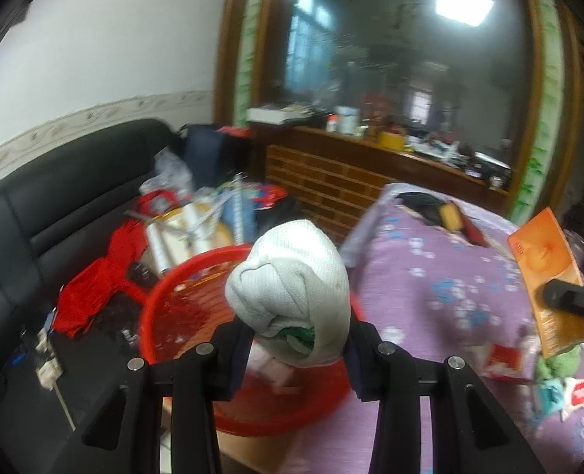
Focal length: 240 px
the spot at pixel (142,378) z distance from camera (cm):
6
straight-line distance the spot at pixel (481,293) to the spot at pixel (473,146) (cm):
81
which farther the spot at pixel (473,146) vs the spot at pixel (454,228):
spot at pixel (473,146)
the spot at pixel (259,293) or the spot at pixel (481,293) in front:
spot at pixel (259,293)
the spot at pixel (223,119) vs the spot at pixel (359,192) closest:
spot at pixel (359,192)
